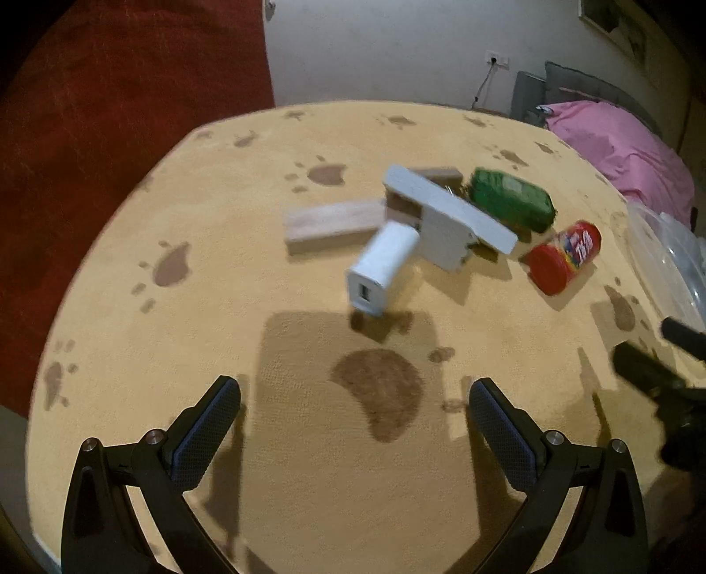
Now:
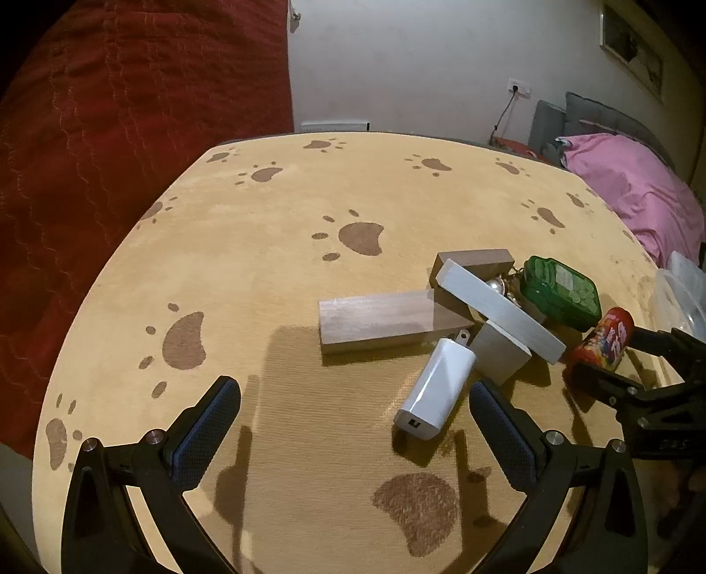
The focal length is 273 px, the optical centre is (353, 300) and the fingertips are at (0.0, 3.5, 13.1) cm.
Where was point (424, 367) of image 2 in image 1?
[370, 241]
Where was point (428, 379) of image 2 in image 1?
[374, 246]
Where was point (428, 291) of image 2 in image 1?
[381, 200]
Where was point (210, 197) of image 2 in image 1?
[195, 162]
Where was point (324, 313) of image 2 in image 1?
[287, 222]
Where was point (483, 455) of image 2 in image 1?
[443, 336]
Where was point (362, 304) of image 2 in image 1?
[320, 212]
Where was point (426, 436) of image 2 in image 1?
[381, 310]
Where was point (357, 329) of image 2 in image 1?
[316, 229]
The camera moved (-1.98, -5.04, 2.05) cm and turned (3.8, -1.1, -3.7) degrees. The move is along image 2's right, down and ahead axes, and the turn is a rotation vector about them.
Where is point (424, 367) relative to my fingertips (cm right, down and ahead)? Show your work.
Same point in image 1: (370, 241)
Lens distortion: small
Without the rotation = (370, 241) rotated by (-3.8, 1.1, 3.7) degrees = (378, 261)
Shift in y = 261 - 367 = -106 px
Pixels from centre = 261 - 300 = -39 px
Depth = (focal length * move down - pixels from centre * move ahead) / shift = (273 * (-5.04) - (-39) * 2.05) / (-106) = (-1375.92 - (-79.95)) / (-106) = -1295.97 / (-106) = 12.2 cm
Right of the camera ≈ 3.3 cm
Down from the camera ≈ 3.2 cm
Offset = (right, down, depth) - fingertips = (3.3, 3.2, 12.2) - (0.0, 3.5, 13.1) = (3.3, -0.3, -0.9) cm
Between the fingers? maybe
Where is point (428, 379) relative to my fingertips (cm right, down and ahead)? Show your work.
Same point in image 1: (374, 246)
Lens distortion: small
Without the rotation = (374, 246) rotated by (-3.8, 1.1, 3.7) degrees = (382, 266)
Shift in y = 266 - 379 = -113 px
Pixels from centre = 266 - 300 = -34 px
Depth = (focal length * move down - pixels from centre * move ahead) / shift = (273 * (-5.04) - (-34) * 2.05) / (-113) = (-1375.92 - (-69.7)) / (-113) = -1306.22 / (-113) = 11.6 cm
Right of the camera ≈ 3.4 cm
Down from the camera ≈ 3.5 cm
Offset = (right, down, depth) - fingertips = (3.4, 3.5, 11.6) - (0.0, 3.5, 13.1) = (3.4, 0.0, -1.5) cm
Between the fingers? maybe
